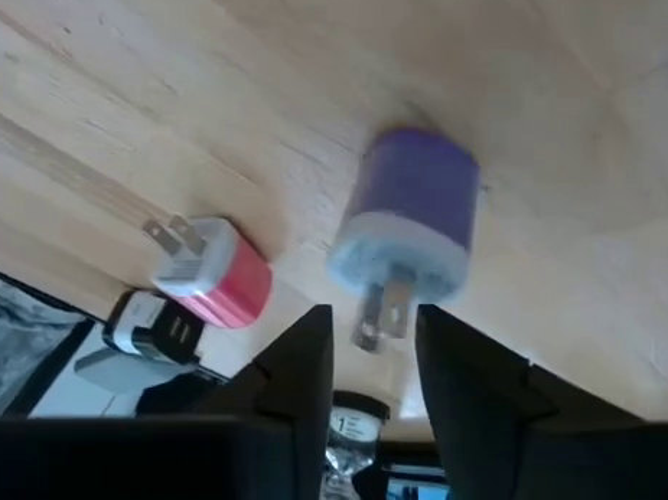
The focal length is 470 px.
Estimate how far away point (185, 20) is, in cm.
11.5
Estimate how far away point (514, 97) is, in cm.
11.0
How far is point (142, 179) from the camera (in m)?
0.178
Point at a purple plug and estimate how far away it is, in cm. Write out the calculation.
Position in the image: (406, 219)
Edges: (343, 220), (467, 261)
Size in the image = sqrt((467 - 343)^2 + (261 - 220)^2) = 131 px
Actual size ≈ 3.2 cm
Depth = focal length * actual size / size in the image = 470 * 3.2 / 131 = 11.5 cm
